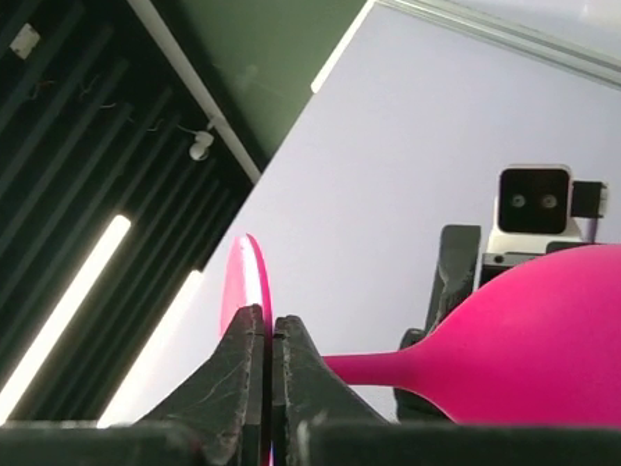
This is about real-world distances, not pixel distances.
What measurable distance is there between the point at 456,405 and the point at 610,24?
2.753ft

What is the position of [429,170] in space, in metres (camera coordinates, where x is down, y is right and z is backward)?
(-0.093, 0.179, -0.924)

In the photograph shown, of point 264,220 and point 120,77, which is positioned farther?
point 120,77

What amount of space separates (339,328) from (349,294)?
53 mm

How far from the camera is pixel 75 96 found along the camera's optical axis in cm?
165.1

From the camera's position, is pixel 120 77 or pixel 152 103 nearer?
pixel 120 77

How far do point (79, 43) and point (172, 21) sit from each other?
0.276 m

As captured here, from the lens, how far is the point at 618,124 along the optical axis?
0.903 metres

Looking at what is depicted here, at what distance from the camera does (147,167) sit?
196.7cm

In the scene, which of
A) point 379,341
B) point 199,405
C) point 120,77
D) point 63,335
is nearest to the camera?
point 199,405

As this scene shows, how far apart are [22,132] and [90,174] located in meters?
0.261

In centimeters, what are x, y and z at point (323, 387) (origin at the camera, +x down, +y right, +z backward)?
(2.5, 0.2, -9.5)

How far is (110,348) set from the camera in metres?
2.353

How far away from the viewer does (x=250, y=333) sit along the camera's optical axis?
0.409 ft

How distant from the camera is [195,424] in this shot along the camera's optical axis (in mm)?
79

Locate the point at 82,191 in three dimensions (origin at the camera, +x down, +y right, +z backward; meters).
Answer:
(-0.127, -0.702, -1.820)

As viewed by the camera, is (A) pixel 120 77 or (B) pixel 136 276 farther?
(B) pixel 136 276

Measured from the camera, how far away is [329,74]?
39.61 inches

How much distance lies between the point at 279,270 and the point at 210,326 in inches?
5.33

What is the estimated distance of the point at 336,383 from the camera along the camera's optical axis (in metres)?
0.097

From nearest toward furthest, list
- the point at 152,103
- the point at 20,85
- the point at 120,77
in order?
the point at 20,85, the point at 120,77, the point at 152,103

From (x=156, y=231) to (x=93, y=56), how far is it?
0.770m

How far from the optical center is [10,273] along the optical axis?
1747mm
